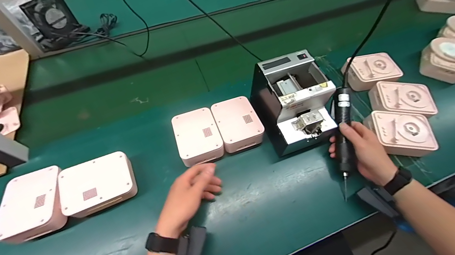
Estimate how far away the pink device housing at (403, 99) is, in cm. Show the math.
Edges: (368, 93), (434, 101)
True span ≈ 17.6 cm
Apparent span = √((434 − 368)² + (101 − 93)²) = 66 px
Focal length ≈ 200 px
Depth = focal length × true span / apparent span = 200 × 17.6 / 66 = 53.3 cm
